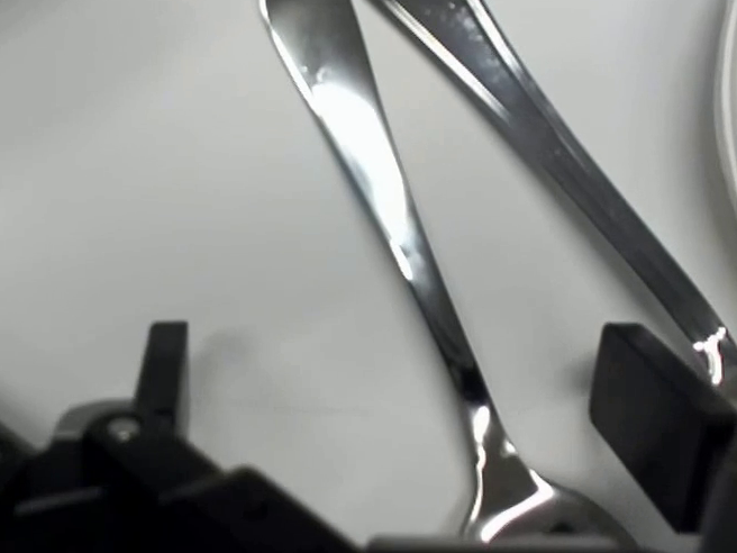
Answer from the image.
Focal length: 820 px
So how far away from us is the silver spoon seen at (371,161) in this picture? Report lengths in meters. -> 0.181 meters
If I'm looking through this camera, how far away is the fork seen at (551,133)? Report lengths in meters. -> 0.185 meters
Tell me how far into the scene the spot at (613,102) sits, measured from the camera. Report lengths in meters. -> 0.188 meters
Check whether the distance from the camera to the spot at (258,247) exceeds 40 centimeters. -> no
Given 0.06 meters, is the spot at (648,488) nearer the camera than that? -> no
